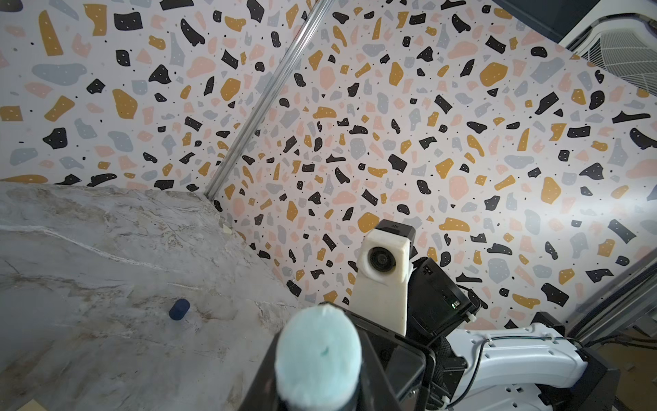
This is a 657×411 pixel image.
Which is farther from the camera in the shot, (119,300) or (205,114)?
(205,114)

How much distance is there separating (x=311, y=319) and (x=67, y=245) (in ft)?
1.735

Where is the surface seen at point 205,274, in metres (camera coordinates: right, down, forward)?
(-0.272, 0.124, 0.530)

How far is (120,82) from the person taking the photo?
44.8cm

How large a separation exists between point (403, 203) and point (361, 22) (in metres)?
0.516

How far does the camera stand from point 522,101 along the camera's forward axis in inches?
23.30

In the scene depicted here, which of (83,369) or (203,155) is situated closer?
(83,369)

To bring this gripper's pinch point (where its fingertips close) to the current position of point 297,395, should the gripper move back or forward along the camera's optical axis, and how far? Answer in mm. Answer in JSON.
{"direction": "back", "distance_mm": 34}

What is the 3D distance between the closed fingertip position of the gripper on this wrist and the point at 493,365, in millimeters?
313

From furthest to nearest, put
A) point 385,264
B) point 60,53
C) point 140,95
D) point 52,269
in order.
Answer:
point 140,95 → point 60,53 → point 52,269 → point 385,264

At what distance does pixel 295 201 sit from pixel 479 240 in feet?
1.785

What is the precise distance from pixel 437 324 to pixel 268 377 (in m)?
0.213

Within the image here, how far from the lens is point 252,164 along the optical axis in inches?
31.19

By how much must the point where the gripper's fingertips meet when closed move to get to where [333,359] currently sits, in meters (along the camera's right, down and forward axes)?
(0.003, -0.016, -0.033)

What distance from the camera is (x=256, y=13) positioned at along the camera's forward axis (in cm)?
56.2

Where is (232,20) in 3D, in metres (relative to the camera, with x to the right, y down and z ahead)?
(-0.211, -0.423, 0.530)

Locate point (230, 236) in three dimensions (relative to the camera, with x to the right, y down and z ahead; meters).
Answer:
(-0.284, 0.058, 0.701)

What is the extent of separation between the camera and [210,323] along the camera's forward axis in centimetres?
44.6

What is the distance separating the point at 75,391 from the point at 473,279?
79.2cm

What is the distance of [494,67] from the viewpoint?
605mm

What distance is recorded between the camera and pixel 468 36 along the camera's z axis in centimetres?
61.7

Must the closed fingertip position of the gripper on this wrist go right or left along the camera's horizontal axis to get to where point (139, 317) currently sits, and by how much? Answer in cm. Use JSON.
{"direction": "left", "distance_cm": 29.8}

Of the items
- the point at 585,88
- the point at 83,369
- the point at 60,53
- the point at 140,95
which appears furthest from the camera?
the point at 585,88

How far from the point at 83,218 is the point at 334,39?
29.50 inches

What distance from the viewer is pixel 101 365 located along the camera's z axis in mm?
300

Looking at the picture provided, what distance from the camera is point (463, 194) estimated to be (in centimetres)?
63.5

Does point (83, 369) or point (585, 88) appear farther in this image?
point (585, 88)
